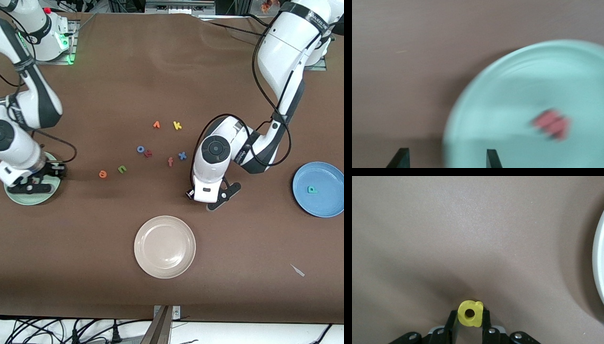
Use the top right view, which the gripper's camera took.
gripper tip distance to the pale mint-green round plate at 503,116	7 cm.
